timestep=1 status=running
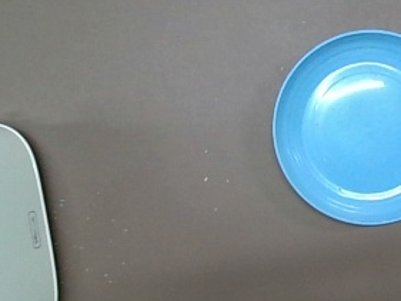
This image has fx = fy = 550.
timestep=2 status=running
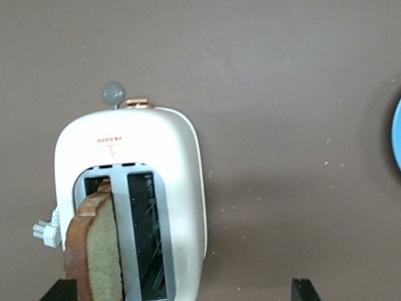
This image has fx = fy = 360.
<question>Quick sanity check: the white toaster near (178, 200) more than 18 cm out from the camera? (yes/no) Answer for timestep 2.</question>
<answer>Yes</answer>
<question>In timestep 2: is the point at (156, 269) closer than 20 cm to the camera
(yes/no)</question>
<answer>No</answer>
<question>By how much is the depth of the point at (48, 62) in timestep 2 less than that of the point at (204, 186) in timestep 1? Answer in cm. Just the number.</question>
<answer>10.0</answer>
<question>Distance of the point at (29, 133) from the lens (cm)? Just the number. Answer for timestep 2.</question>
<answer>51.1</answer>
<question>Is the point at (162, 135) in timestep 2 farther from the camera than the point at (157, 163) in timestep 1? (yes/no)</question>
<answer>No</answer>
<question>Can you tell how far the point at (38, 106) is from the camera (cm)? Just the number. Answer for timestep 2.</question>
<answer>50.7</answer>
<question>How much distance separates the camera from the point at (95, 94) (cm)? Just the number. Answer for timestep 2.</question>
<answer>50.1</answer>
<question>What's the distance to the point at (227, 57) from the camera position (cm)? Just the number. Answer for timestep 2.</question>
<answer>48.8</answer>
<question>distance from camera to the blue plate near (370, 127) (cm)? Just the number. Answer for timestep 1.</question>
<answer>55.7</answer>
